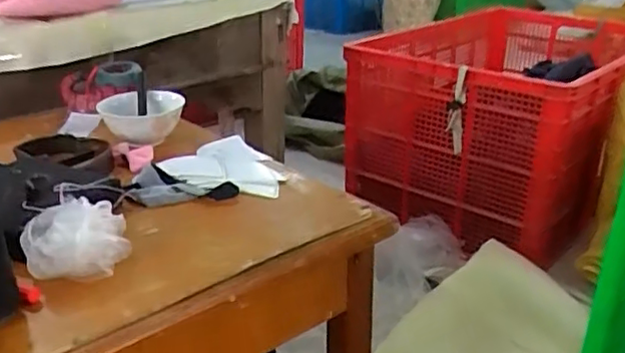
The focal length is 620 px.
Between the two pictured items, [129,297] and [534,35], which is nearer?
[129,297]

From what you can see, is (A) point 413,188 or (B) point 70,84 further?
(A) point 413,188

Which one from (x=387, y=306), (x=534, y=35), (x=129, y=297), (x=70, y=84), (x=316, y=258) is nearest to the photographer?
(x=129, y=297)

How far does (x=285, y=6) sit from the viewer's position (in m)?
1.378

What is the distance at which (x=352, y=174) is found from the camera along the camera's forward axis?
1.844 metres

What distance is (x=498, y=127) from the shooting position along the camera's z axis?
1.631m

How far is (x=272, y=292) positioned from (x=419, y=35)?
1.757 metres

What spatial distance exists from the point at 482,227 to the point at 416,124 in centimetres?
33.5

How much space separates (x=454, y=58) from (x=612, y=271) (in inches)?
62.23

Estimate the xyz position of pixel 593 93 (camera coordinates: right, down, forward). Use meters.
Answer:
(0.701, -0.206, 1.558)

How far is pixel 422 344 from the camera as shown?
1.327 meters

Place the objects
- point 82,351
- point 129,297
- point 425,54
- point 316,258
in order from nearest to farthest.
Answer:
point 82,351 < point 129,297 < point 316,258 < point 425,54

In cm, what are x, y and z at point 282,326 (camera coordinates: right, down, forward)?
(-3.1, 15.8, 65.7)

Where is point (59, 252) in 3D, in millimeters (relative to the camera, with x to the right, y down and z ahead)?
(-226, 68, 558)

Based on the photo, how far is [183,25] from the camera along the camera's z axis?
3.982ft

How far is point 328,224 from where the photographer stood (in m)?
0.685

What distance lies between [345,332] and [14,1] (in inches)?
33.09

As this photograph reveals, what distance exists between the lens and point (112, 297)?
551 millimetres

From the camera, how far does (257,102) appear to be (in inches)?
58.39

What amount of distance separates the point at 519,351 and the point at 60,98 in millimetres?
1090

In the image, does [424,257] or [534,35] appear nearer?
[424,257]

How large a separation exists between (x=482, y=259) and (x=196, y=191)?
3.353ft

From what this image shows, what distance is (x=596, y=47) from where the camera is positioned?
2.642 metres
